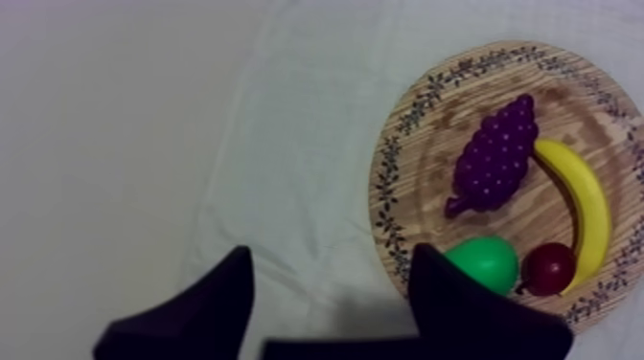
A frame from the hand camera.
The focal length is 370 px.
Distance (the wooden board seen at (431, 144), pixel (397, 334)) (mm)	215
the wooden board seen at (431, 144) distance from lens (mm)	392
distance from pixel (397, 124) to pixel (27, 204) (mm)	441
distance camera to pixel (155, 186) (mm)	470
